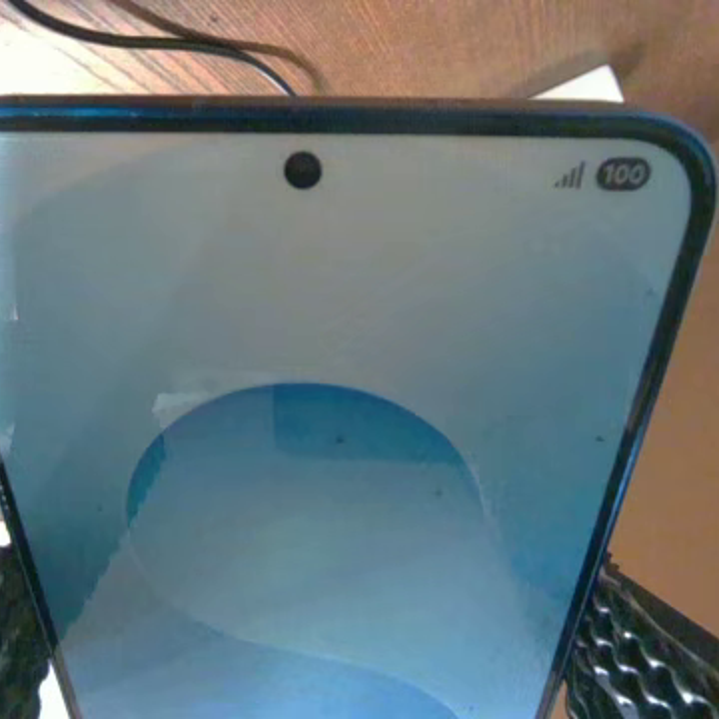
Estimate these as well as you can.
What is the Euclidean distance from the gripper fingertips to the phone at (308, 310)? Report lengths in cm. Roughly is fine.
~5 centimetres
